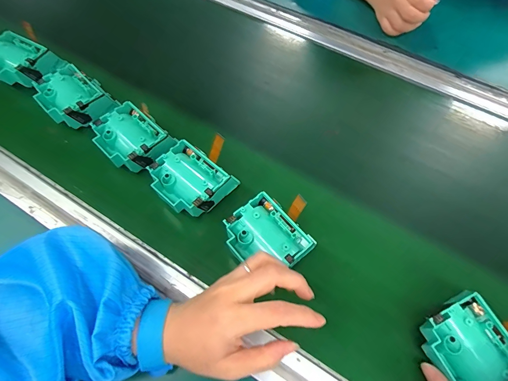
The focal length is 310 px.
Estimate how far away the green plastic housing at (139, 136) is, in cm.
36.8
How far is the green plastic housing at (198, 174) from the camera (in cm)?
34.4
